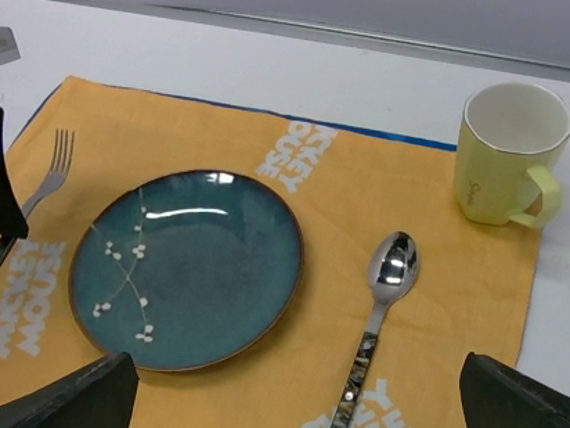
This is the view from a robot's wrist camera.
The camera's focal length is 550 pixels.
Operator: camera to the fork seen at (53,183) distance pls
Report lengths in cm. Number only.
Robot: 57.6
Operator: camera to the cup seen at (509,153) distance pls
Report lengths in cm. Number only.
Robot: 40.9
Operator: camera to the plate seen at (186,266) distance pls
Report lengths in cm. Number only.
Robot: 50.7
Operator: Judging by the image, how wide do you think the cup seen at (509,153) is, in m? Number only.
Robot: 0.077
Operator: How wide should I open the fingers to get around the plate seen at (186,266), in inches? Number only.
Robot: 8.2
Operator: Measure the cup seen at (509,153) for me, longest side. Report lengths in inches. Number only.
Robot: 4.7
